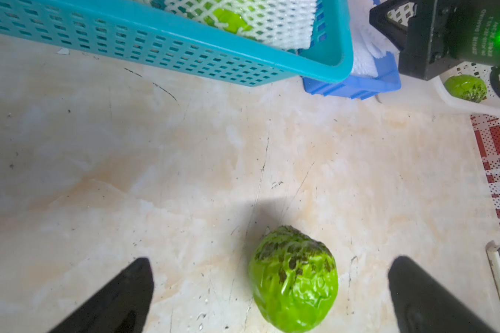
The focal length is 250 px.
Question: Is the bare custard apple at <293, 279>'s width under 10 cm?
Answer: Yep

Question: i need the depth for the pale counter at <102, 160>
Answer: 7.3 in

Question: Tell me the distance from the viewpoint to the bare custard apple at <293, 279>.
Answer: 7.1 in

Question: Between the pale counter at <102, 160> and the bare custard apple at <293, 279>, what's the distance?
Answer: 6.4 in

